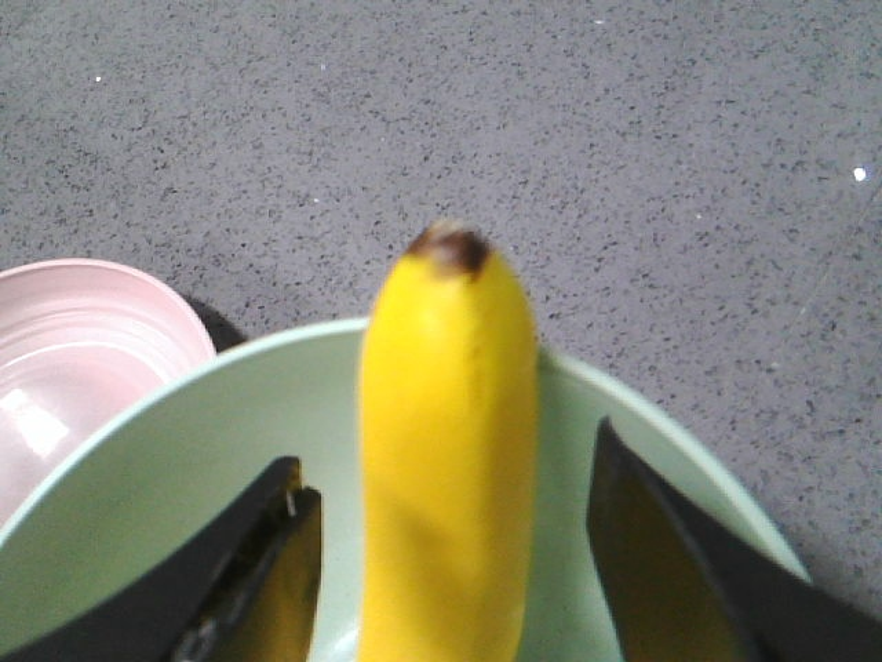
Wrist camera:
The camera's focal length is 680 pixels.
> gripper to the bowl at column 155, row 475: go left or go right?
Left, that's it.
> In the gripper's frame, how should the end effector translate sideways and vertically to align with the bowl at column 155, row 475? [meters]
Go 0.081 m left and 0.036 m down.
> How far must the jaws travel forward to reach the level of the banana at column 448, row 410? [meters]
0.020 m.
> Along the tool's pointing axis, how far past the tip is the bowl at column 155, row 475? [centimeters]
6.2 cm forward.
